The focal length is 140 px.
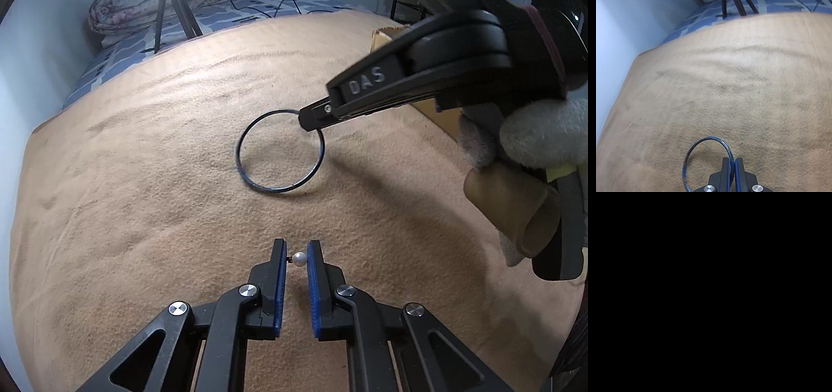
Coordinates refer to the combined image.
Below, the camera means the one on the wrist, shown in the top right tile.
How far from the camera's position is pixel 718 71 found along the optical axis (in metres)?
0.225

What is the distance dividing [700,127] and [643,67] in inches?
13.74

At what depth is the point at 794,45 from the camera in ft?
0.646

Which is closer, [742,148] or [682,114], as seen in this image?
[742,148]

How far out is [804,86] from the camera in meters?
0.144

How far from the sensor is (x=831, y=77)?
0.441 feet

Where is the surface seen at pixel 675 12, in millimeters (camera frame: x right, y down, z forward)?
(-224, -483, 680)

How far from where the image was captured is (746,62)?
211mm

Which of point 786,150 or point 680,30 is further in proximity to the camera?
point 680,30

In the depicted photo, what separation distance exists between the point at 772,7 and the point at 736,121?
1.457 feet

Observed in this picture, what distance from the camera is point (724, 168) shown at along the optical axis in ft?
0.309

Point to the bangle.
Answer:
(692,150)

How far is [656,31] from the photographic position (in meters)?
0.574

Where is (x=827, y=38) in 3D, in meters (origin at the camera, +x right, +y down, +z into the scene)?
(0.198, -0.120, 0.178)

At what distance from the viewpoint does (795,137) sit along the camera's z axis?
0.114m

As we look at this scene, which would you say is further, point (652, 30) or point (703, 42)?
point (652, 30)

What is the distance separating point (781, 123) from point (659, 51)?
1.461ft

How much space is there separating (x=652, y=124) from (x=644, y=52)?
0.377 metres
